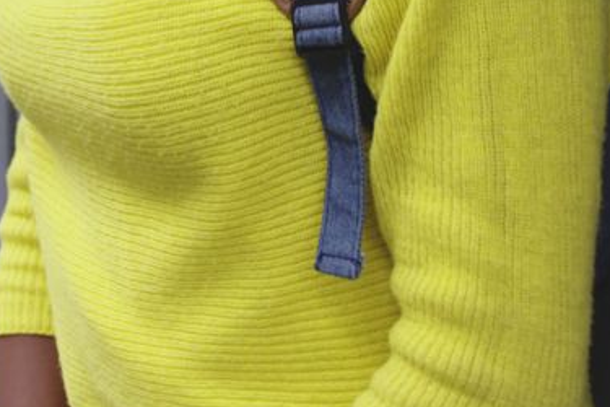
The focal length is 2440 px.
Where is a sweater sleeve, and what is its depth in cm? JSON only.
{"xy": [18, 254], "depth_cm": 155.3}
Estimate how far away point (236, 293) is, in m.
1.30
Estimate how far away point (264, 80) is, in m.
1.25
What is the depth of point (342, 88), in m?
1.23
